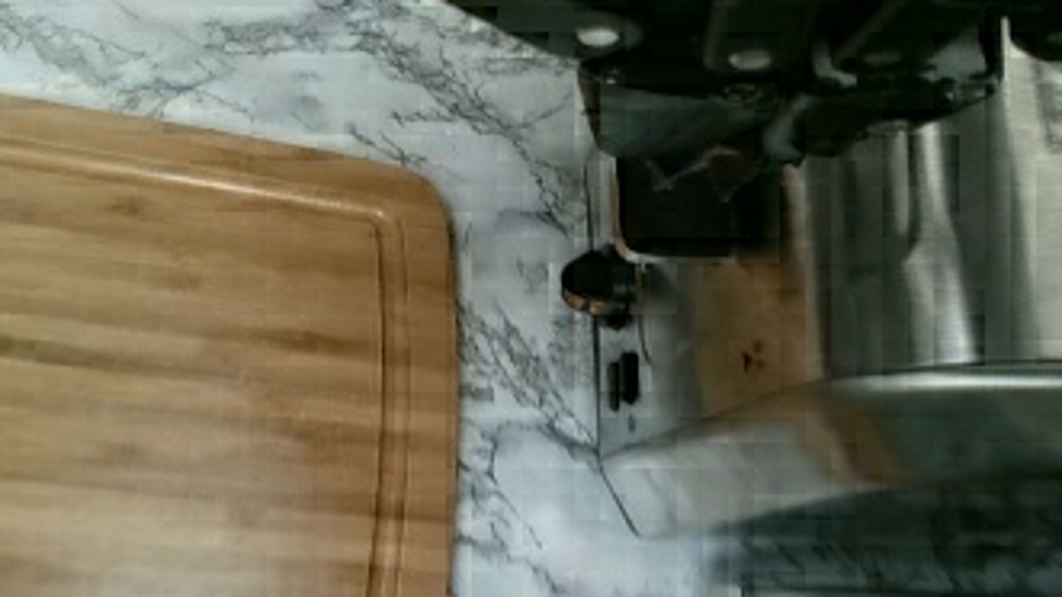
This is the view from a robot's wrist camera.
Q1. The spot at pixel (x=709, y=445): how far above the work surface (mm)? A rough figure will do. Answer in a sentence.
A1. It's 113 mm up.

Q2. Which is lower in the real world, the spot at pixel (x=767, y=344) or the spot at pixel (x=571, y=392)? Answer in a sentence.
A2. The spot at pixel (x=571, y=392) is lower.

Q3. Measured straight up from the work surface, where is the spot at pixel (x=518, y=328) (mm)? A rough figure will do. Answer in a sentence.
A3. It's 0 mm up.

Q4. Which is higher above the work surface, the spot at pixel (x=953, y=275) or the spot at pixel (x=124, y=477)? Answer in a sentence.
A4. The spot at pixel (x=953, y=275) is higher.

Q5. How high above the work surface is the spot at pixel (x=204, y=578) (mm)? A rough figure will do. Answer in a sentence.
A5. Its height is 17 mm.

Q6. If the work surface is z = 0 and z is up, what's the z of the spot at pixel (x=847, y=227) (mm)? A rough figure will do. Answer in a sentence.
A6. Its height is 169 mm.

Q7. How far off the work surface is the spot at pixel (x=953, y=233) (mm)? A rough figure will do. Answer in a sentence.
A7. Its height is 182 mm.

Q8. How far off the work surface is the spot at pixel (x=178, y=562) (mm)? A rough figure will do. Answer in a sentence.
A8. Its height is 17 mm.

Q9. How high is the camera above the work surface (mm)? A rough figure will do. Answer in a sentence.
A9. It's 349 mm up.

